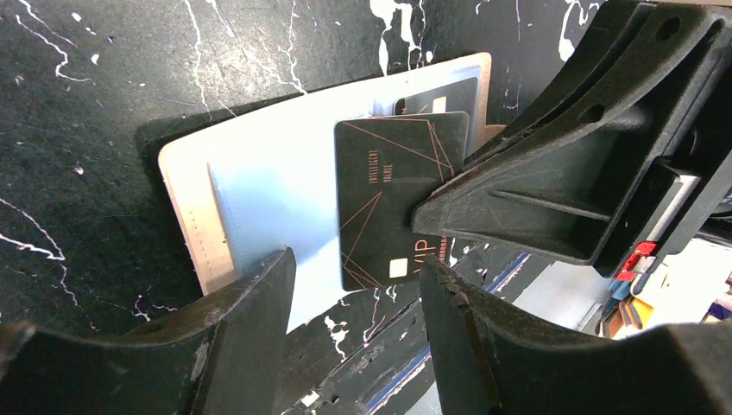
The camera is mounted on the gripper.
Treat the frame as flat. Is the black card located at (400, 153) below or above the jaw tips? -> above
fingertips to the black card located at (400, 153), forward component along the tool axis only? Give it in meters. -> 0.032
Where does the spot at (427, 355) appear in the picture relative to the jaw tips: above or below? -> below
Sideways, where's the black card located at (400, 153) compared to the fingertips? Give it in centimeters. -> 1.9 right
